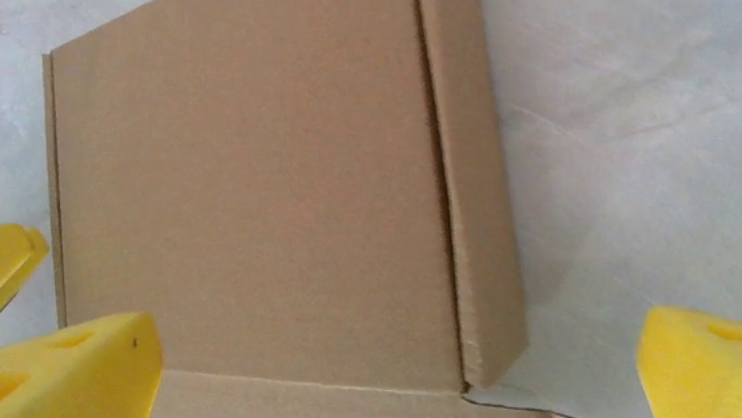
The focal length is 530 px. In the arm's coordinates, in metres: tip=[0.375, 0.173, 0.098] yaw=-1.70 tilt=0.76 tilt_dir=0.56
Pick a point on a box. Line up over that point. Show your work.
Box: pixel (278, 164)
Going straight down, the gripper lands at: (501, 288)
Gap right in the image ≈ -0.066 m
Gap up in the image ≈ 0.034 m
Image right, in the arm's axes = (cos(yaw), sin(yaw)) = (cos(-1.70), sin(-1.70)) = (-0.129, -0.992)
Image up, in the arm's axes = (-sin(yaw), cos(yaw)) = (0.992, -0.129)
Move = gap right × image right + gap up × image up = -0.066 × (-0.129, -0.992) + 0.034 × (0.992, -0.129) = (0.042, 0.061) m
Goal = tip + move = (0.375, 0.173) + (0.042, 0.061) = (0.417, 0.234) m
Distance to move = √(0.042² + 0.061²) = 0.074 m
Lined up already (within 0.02 m)? 0.074 ≥ 0.02, so no
